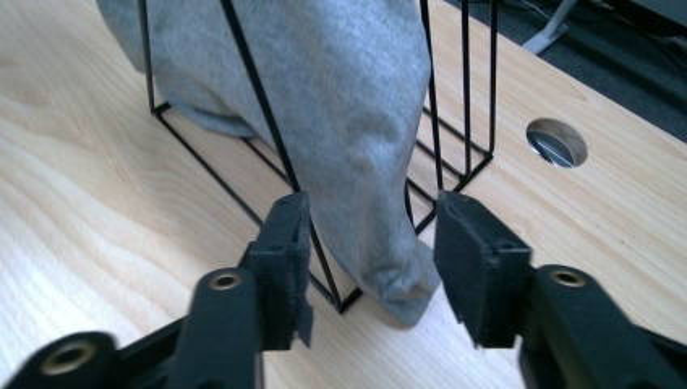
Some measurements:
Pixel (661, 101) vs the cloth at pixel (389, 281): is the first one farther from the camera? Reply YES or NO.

YES

